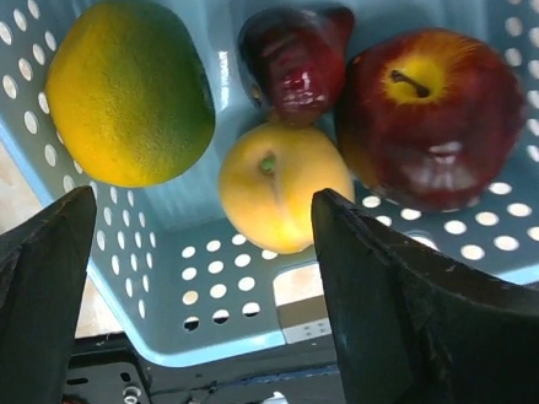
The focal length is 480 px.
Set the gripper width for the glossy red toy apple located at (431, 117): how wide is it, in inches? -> around 2.7 inches
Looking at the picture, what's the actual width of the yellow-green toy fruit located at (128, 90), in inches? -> around 2.4 inches
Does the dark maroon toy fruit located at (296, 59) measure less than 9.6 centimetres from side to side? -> yes
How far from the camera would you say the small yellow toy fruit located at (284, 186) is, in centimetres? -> around 20.8 centimetres
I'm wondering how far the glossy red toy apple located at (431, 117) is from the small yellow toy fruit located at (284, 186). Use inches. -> around 2.5 inches
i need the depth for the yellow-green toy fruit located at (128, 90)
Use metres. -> around 0.164 metres
